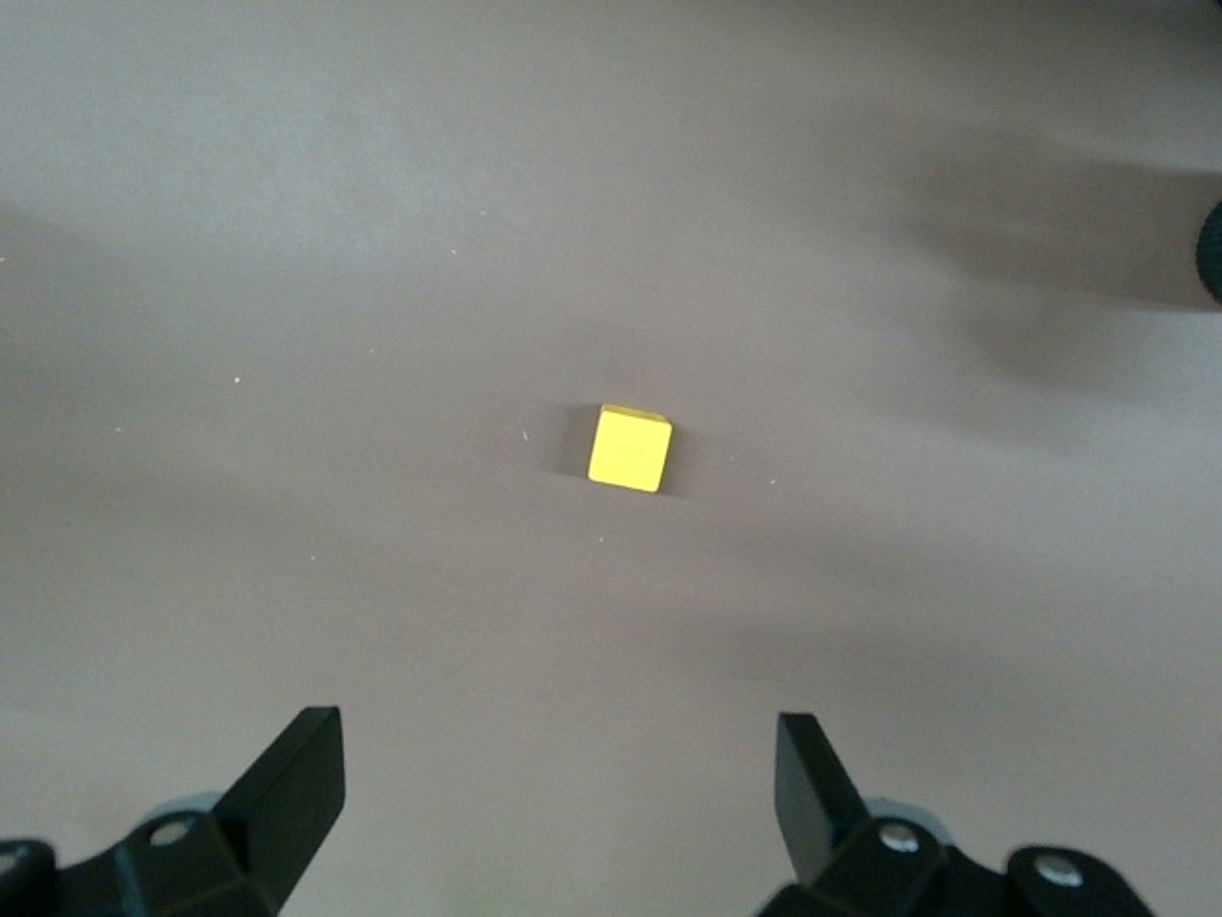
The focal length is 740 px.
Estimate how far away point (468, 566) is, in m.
0.58
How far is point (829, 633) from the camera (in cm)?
59.2
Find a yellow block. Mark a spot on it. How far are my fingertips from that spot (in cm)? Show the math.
Where the fingertips would meet: at (567, 730), depth ≈ 16.4 cm
Yellow block: at (634, 438), depth ≈ 51.4 cm
Forward = object depth − fingertip depth = 51.4 − 16.4 = 35.0 cm
Right of the fingertips ≈ 2.4 cm
Down from the fingertips ≈ -7.6 cm
Distance = √(forward² + right² + down²) = √(35.0² + 2.4² + (-7.6)²) = 35.9 cm
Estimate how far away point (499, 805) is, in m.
0.62
